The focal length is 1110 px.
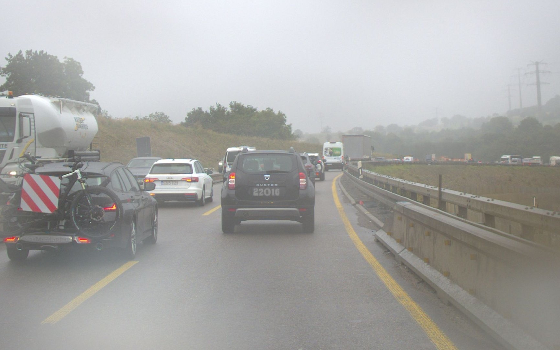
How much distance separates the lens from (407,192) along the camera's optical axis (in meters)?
16.9

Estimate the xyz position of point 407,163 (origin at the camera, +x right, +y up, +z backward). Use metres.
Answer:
(1.94, 0.17, -16.85)

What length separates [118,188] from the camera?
14.4 metres

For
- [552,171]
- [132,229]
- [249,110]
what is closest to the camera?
[132,229]

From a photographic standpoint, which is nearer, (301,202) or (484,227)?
(484,227)

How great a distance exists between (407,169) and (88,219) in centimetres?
516

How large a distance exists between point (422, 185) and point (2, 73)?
255 inches

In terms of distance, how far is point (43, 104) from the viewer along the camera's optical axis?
37572 millimetres

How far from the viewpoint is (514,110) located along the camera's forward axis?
16634mm

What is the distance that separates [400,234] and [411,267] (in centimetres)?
235

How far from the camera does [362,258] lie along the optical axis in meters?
16.9

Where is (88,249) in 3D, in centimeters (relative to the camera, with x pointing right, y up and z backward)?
(-247, -96, -1431)

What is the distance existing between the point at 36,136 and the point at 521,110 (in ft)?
75.7

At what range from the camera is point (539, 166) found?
1647 cm

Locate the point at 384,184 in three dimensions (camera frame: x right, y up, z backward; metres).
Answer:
(1.60, -0.15, -16.99)

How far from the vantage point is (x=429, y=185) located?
16.9m

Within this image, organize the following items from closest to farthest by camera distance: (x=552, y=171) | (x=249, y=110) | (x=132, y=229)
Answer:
(x=132, y=229) → (x=552, y=171) → (x=249, y=110)

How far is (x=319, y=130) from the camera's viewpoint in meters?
16.9

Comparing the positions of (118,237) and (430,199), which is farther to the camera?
(430,199)

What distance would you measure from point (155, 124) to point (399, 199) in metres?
4.36

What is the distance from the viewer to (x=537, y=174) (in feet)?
54.6

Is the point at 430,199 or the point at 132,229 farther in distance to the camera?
the point at 430,199

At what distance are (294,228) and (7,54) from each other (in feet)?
25.5
